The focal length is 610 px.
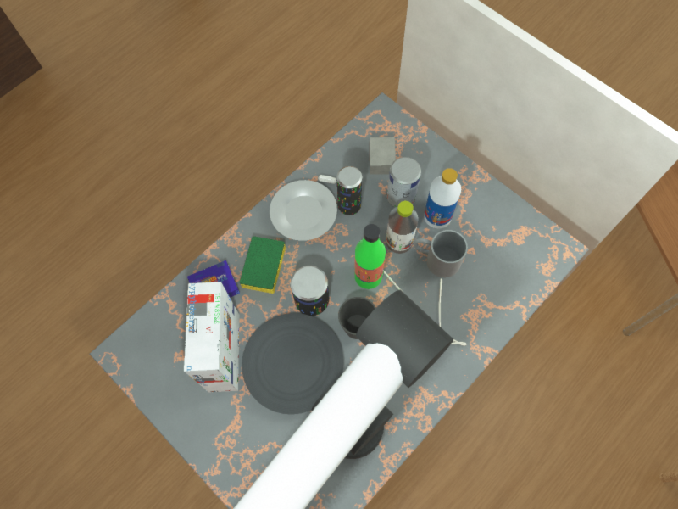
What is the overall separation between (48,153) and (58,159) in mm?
58

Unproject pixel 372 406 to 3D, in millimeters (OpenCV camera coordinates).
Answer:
(45, 203, 821)

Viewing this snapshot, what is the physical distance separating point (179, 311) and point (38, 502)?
3.875 feet

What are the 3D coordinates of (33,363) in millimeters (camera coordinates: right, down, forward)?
(-1092, 389, 2196)

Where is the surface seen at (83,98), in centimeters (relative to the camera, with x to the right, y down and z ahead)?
(-109.6, -66.7, 263.8)

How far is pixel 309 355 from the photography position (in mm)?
1266

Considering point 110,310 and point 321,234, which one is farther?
point 110,310

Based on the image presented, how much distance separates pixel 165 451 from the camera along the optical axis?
2.073 metres

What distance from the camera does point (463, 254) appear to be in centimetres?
129.8

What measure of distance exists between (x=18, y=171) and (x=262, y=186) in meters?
1.002

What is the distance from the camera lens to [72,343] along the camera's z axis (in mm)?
2223

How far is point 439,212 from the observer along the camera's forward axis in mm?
1305

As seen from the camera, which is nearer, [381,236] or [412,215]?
[412,215]

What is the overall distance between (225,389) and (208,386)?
0.048m

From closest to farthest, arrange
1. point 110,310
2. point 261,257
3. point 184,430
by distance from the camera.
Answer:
point 184,430, point 261,257, point 110,310

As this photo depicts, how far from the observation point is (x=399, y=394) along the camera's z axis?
4.054 feet

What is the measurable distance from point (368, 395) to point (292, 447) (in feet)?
0.392

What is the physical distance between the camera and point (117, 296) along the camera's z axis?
228.9 centimetres

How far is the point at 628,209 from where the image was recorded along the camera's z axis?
1291 mm

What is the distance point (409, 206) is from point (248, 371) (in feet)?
1.523

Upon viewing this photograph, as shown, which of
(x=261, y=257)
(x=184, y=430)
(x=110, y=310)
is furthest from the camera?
(x=110, y=310)

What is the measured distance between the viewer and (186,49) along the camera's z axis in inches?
107.53

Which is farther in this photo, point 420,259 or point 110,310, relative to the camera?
point 110,310
